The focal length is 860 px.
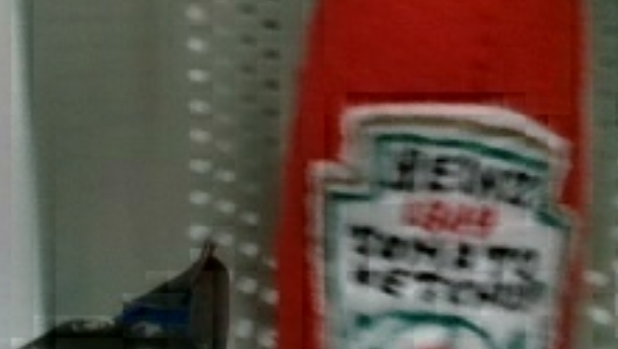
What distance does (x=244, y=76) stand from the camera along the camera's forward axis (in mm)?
199

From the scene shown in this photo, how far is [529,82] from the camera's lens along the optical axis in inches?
6.49

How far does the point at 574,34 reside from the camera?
170mm

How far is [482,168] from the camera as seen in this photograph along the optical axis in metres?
0.167

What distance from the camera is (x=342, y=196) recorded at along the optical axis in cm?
17.2

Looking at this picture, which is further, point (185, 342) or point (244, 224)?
point (244, 224)

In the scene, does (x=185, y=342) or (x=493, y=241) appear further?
(x=493, y=241)

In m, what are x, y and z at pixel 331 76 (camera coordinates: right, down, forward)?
(0.004, -0.019, 0.170)

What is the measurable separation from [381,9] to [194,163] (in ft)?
0.208

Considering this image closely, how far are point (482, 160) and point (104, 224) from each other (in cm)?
9.1

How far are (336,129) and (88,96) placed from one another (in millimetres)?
67

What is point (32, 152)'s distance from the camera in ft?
0.664

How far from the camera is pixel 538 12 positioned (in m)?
0.164

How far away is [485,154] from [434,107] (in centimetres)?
1.3

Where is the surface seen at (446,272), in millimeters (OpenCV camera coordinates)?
(27, 19, 172)

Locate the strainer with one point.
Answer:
(227,54)

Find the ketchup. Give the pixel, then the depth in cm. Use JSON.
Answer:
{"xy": [443, 152], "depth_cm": 16.6}

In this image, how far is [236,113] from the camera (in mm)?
201
